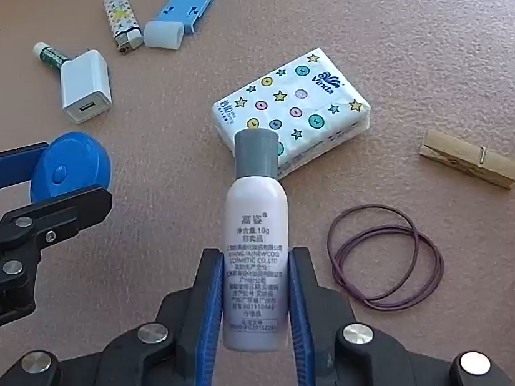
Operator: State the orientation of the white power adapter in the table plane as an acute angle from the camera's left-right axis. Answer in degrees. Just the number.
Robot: 49
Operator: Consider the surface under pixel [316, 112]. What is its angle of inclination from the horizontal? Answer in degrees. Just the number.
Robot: 2
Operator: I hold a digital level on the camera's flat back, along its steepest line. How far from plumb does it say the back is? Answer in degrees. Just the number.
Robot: 66
